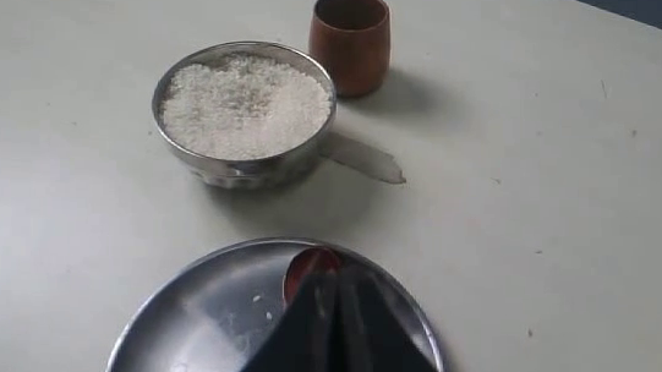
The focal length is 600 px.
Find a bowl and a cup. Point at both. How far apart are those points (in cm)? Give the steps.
Bowl: pixel (266, 171), depth ≈ 42.6 cm
Cup: pixel (350, 21), depth ≈ 55.9 cm
Gap in the image plane ≈ 14.9 cm
Depth gap = 55.9 − 42.6 = 13.3 cm
Straight-line distance = √(gap in the image plane² + depth gap²) = √(14.9² + 13.3²) = 20.0 cm
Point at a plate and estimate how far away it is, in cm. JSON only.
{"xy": [190, 339], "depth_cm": 38.3}
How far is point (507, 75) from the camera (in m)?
0.59
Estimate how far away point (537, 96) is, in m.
0.56
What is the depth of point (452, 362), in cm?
38.4
